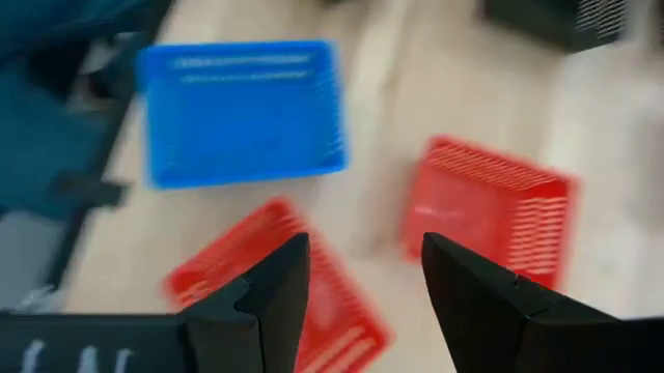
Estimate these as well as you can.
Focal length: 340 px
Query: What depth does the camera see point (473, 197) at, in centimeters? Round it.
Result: 36 cm from the camera.
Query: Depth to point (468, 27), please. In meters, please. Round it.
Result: Around 0.38 m.
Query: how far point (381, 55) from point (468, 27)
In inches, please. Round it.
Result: roughly 4 in
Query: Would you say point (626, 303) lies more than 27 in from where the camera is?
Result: no
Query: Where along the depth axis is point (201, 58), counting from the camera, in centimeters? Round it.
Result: 28 cm, roughly.
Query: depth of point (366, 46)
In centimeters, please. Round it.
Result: 35 cm, roughly.
